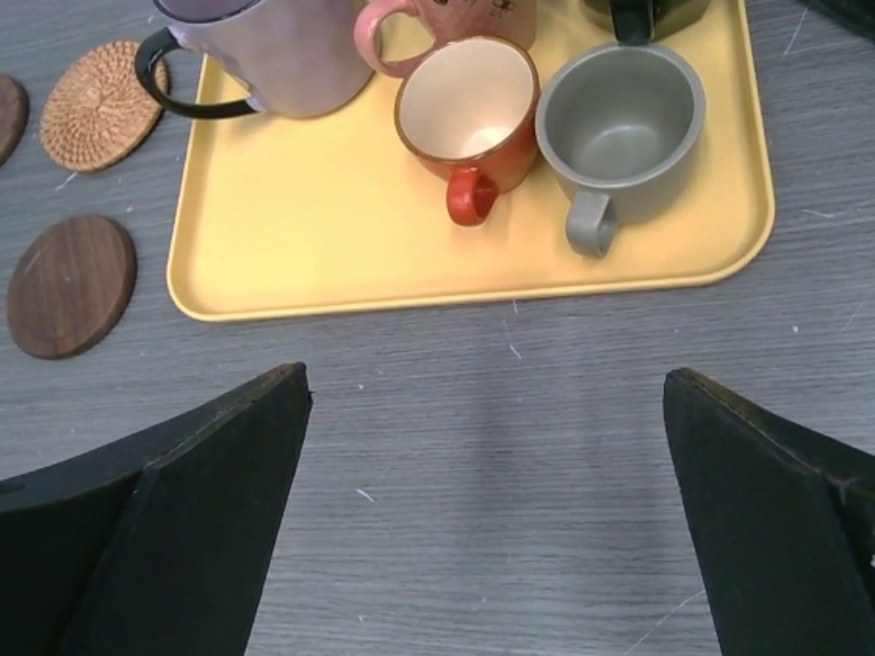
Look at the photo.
To place the grey cup at (620, 118) at the orange cup at (464, 115), which direction across the image would it travel, left or right? Answer in JSON. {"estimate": "left"}
On the image's horizontal axis, does the grey cup at (620, 118) fall left or right of the yellow tray at (310, 216)? Answer in JSON. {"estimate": "right"}
For moving the woven coaster at (99, 115) to the yellow tray at (310, 216), state the direction in the image: up or down. Answer in JSON. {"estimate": "down"}
